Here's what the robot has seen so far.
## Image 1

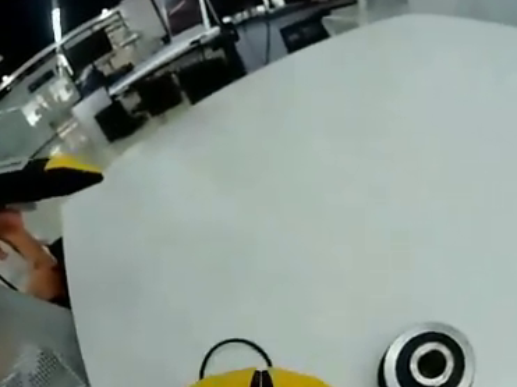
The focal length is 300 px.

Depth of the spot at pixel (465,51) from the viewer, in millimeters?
399
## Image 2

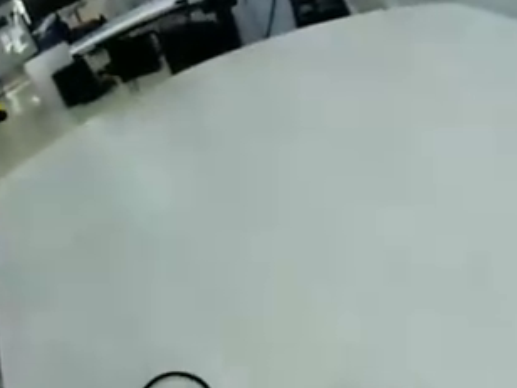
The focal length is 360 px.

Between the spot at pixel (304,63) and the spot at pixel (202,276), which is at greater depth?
spot at pixel (304,63)
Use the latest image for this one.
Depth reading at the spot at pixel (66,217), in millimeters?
277
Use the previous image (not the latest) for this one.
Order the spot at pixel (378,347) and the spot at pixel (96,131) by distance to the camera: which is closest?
spot at pixel (378,347)
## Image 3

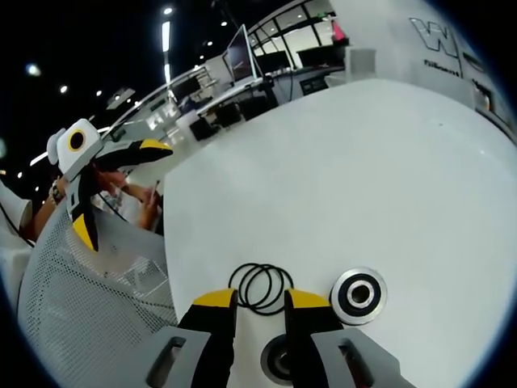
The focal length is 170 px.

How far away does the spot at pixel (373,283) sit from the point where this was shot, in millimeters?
89
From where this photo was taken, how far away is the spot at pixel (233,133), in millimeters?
474
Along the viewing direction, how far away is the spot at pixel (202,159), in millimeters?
407
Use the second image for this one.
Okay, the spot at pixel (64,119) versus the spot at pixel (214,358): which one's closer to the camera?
spot at pixel (214,358)
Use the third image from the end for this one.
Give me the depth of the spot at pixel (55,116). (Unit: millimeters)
3901
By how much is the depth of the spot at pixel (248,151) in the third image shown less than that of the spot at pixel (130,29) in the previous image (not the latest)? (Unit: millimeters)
174
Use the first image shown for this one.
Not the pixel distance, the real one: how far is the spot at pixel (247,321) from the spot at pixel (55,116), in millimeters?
5210
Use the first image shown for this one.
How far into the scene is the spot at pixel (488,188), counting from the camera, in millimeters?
168
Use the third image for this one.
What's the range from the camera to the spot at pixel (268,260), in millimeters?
157
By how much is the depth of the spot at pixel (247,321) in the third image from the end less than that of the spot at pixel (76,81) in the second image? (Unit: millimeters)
2943
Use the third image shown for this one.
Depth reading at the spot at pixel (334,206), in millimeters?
170
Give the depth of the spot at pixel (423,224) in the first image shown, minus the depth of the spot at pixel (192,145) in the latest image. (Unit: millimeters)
-3113
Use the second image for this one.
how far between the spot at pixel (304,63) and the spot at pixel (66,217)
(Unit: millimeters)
352
